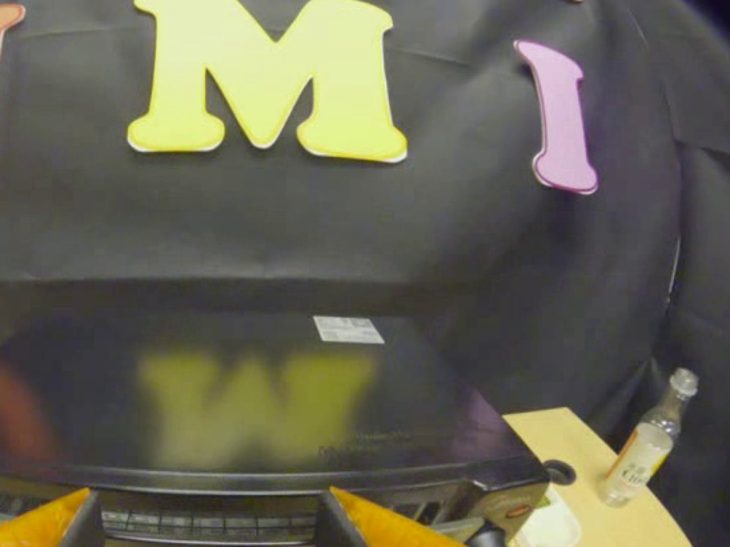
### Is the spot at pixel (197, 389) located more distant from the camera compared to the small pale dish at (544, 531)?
No.

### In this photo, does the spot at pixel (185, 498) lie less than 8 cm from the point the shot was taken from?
No.

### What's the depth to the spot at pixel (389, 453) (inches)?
7 in.

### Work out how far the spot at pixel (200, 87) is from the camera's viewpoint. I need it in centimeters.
47 cm.

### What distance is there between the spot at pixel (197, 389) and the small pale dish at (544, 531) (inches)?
15 in.

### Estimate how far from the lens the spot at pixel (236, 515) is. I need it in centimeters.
14 cm.

